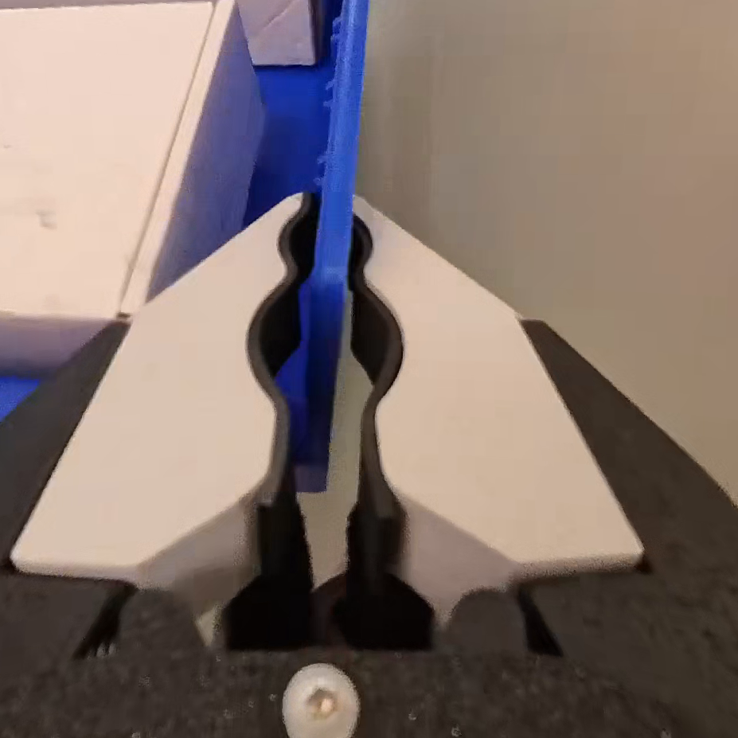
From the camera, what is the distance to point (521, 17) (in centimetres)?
34.3

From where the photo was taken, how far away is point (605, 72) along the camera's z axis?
12.74 inches

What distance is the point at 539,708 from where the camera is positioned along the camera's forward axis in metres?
0.055

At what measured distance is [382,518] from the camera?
0.075 m

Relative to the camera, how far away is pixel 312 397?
0.414 feet

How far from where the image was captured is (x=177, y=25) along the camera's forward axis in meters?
0.173

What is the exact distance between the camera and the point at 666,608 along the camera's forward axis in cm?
6.6
